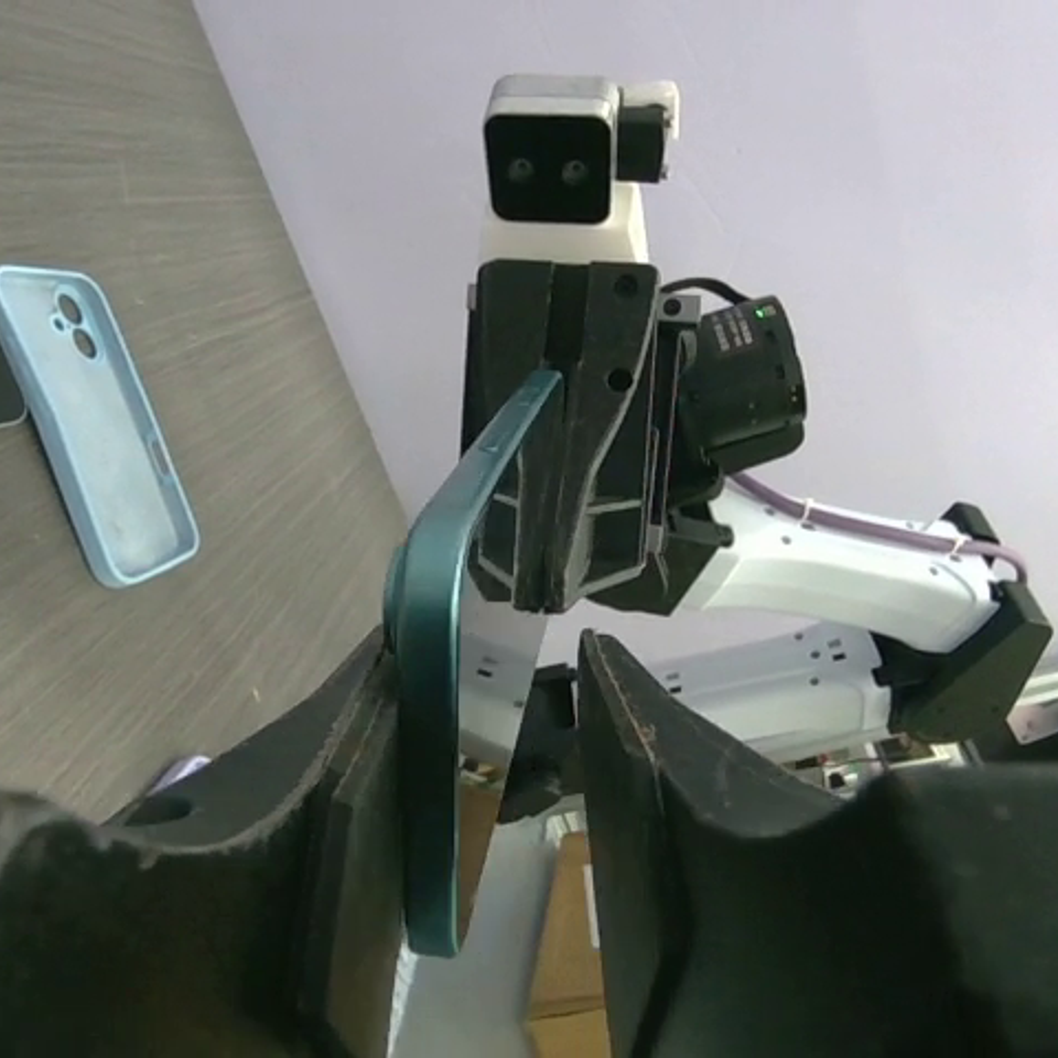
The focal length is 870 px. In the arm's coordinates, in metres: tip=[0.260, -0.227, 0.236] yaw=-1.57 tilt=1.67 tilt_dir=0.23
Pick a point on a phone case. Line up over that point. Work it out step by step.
Phone case: at (60, 336)
Going straight down, the gripper lands: left of the picture
Gap right in the picture ≈ -0.025 m, after correcting for the viewing angle (in raw pixels, the point is right of the landing spot)
Gap up in the picture ≈ 0.281 m
Picture right, in the arm's axes = (cos(yaw), sin(yaw)) = (cos(-1.57), sin(-1.57)) = (0.001, -1.000)
Picture up, in the arm's axes = (-sin(yaw), cos(yaw)) = (1.000, 0.001)
Move = gap right · picture right + gap up · picture up = -0.025 · (0.001, -1.000) + 0.281 · (1.000, 0.001) = (0.281, 0.025) m
New position = tip + move = (0.260, -0.227) + (0.281, 0.025) = (0.541, -0.202) m
Length of the move = √(0.281² + 0.025²) = 0.282 m
Lined up before moving (within 0.02 m)? 0.282 ≥ 0.02, so no
